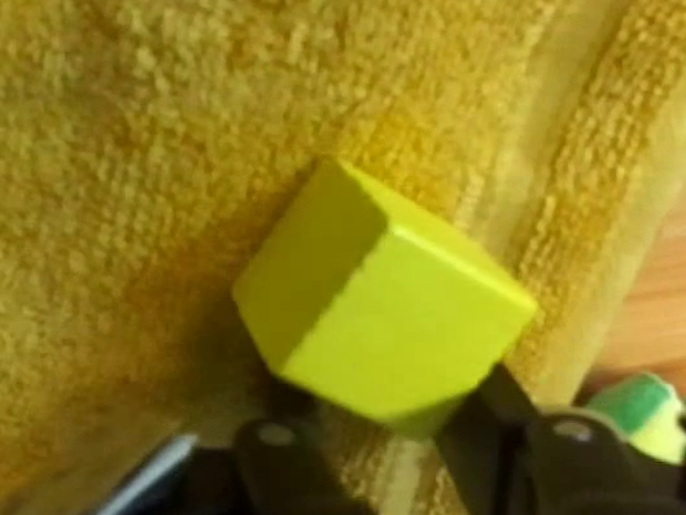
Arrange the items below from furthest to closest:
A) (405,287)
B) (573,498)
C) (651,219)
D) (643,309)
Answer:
(643,309) > (651,219) > (405,287) > (573,498)

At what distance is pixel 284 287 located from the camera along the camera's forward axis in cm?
14.9

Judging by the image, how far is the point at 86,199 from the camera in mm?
145

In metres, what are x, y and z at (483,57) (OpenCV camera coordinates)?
(0.022, -0.032, 0.158)

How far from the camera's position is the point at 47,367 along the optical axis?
15.8 centimetres

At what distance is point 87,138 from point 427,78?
0.178ft

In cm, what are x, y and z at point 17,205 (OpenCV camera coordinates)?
(-5.1, -0.8, 14.4)

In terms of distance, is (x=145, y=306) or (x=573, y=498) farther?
(x=145, y=306)

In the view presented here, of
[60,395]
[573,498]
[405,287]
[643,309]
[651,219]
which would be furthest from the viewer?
[643,309]

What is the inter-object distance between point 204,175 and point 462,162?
0.147 ft

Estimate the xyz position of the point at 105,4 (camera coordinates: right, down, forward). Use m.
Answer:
(-0.034, -0.036, 0.133)

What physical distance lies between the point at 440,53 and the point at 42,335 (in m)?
0.079

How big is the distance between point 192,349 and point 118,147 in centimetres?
4.1

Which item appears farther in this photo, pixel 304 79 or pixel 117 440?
pixel 304 79

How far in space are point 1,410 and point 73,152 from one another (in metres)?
0.049

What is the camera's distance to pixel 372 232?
0.447ft

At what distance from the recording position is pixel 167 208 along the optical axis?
5.88 inches

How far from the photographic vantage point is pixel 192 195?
15.0 cm

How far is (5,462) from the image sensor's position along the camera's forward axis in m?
0.163

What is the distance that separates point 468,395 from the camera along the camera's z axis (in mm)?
153

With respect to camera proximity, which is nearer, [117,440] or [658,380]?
[117,440]

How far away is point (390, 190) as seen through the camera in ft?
0.531

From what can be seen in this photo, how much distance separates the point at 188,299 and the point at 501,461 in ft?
0.187
